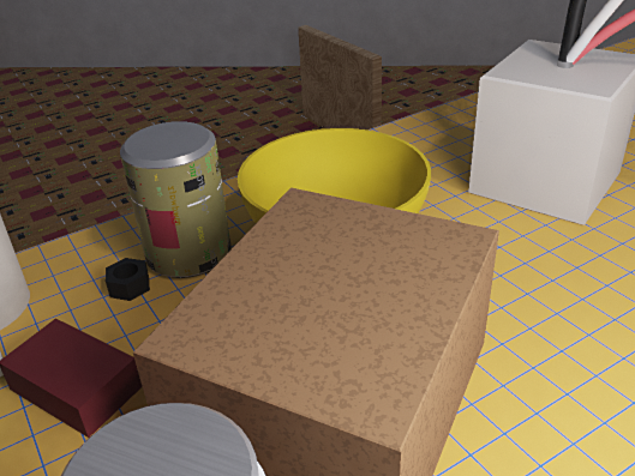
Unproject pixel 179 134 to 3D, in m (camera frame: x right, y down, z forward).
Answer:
(-0.108, -0.081, 0.505)

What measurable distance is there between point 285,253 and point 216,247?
5.91 inches

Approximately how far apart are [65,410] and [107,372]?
3.4 cm

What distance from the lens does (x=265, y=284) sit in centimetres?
37.1

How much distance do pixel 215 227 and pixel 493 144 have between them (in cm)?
25.3

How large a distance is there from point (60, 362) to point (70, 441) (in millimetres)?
51

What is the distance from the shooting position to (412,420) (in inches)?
11.43

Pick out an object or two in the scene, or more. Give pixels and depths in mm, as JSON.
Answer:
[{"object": "block", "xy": [71, 375], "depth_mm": 413}, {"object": "box", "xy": [334, 349], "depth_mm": 327}]

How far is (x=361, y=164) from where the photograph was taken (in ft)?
1.995

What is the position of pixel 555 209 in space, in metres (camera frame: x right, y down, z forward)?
(0.204, -0.025, 0.577)

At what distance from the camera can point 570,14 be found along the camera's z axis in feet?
1.788

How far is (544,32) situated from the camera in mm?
2561

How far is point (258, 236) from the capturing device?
41.0 cm

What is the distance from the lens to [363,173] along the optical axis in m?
0.608

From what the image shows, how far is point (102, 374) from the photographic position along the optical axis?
413 millimetres
